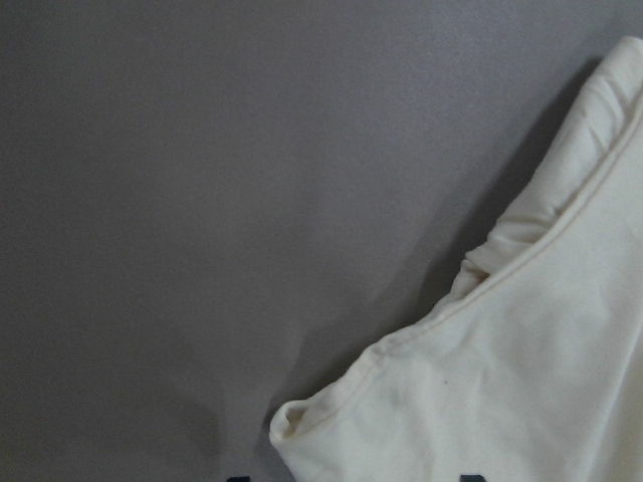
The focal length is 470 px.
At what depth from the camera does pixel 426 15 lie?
189mm

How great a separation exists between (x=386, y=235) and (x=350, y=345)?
1.76 inches

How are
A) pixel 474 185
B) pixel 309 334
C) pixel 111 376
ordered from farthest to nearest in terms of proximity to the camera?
pixel 474 185, pixel 309 334, pixel 111 376

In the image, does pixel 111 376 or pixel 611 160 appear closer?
pixel 111 376

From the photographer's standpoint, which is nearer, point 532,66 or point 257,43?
point 257,43

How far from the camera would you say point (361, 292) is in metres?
0.179

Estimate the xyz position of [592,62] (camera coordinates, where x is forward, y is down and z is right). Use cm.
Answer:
(21.5, -8.4, 12.5)

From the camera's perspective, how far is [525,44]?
20.4cm

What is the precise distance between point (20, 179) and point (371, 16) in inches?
5.41

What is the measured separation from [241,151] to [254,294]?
0.169ft

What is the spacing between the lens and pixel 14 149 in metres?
0.145

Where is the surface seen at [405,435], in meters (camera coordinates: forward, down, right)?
(0.178, 0.073, 0.032)

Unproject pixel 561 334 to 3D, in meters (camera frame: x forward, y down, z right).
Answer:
(0.184, 0.036, 0.094)

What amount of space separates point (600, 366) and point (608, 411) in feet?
0.065

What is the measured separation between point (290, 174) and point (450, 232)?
2.77 inches

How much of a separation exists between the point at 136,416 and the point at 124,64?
4.60 inches

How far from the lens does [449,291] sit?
192mm

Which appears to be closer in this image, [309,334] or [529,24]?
[309,334]

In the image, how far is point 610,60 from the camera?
20.1cm

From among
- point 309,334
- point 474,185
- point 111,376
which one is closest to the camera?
point 111,376

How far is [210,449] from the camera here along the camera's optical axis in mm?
161

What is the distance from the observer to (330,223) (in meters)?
0.176

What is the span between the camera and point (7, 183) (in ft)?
0.473
